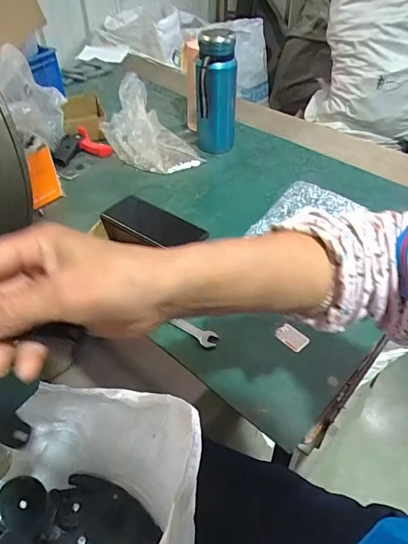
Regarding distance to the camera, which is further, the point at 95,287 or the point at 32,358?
the point at 32,358

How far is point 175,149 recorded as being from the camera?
804 mm

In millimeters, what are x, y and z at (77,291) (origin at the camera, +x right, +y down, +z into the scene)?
(-67, 10, 227)

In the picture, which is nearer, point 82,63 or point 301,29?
point 82,63

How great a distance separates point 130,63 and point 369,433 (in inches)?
46.20

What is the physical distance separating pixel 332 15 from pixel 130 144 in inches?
27.23

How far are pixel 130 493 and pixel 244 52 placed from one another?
4.142 feet

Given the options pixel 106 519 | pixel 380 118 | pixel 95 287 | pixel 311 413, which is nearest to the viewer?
pixel 95 287

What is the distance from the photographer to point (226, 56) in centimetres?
68.9

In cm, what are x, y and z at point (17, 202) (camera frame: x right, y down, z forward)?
(-22.6, -8.4, 51.6)

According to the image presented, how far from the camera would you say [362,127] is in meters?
1.47

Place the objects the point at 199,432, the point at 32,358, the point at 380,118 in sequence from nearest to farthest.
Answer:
the point at 32,358 → the point at 199,432 → the point at 380,118

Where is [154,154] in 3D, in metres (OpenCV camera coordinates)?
(-0.090, -0.215, 0.779)

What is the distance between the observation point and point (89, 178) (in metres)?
0.75

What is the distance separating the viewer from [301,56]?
1.73 metres

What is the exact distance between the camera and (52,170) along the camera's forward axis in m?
0.65

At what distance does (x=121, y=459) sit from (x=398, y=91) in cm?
130.5

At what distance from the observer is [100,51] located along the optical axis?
3.098 ft

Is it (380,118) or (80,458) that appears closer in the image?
(80,458)

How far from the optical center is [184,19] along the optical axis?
1.27 m

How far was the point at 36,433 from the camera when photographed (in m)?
0.54

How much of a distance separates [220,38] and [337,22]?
0.63 metres

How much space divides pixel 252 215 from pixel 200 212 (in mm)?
95
